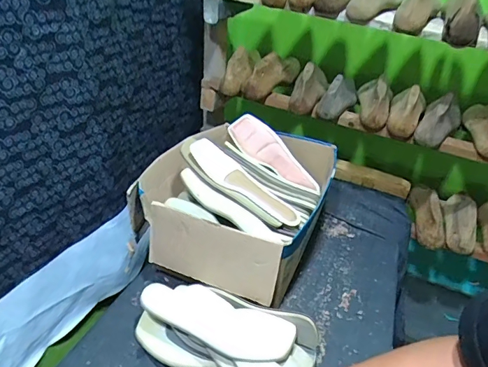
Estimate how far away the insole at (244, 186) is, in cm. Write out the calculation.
Edge pixels: (191, 144), (293, 226)
Real size ≈ 25.4 cm
Size in the image = √((293 − 191)² + (226 − 144)²) = 131 px
Focal length ≈ 410 px
Distance from the camera = focal length × real size / size in the image = 410 × 25.4 / 131 = 79.5 cm
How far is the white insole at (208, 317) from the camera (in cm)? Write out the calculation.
Edge pixels: (140, 300), (291, 350)
Real size ≈ 24.3 cm
Size in the image = √((291 − 140)² + (350 − 300)²) = 159 px
Distance from the camera = focal length × real size / size in the image = 410 × 24.3 / 159 = 62.7 cm
